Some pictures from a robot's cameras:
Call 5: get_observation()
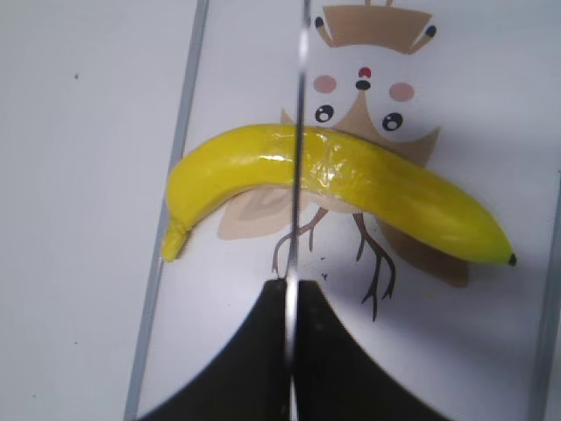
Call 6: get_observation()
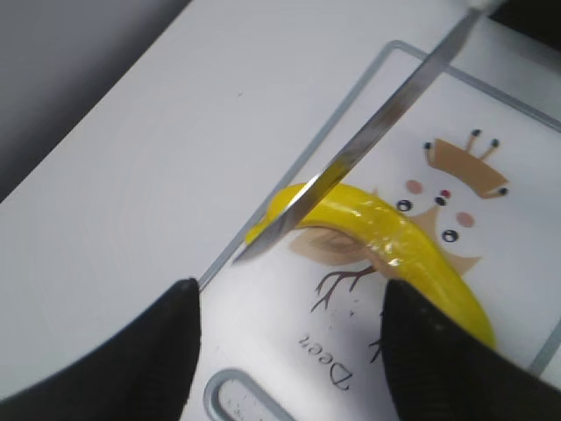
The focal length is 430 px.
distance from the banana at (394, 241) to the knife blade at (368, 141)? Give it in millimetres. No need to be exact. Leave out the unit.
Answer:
90
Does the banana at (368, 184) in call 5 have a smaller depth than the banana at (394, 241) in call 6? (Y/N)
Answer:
Y
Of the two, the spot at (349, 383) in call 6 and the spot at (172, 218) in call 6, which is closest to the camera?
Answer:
spot at (349, 383) in call 6
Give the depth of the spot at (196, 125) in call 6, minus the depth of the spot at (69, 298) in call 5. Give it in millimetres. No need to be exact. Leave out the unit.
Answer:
99
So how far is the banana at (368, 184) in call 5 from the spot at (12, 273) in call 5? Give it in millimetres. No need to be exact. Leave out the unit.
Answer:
235
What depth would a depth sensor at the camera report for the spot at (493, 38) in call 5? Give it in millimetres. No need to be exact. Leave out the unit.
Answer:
229
